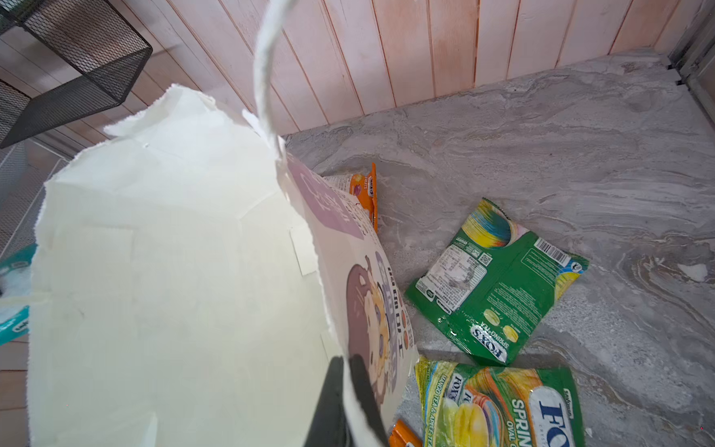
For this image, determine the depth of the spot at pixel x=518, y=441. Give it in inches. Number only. 10.6
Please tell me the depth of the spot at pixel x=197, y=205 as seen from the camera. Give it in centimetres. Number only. 23.0
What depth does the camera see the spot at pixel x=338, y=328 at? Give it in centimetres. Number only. 8.8
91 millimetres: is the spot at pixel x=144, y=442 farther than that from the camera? yes
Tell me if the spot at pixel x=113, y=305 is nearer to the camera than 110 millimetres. no
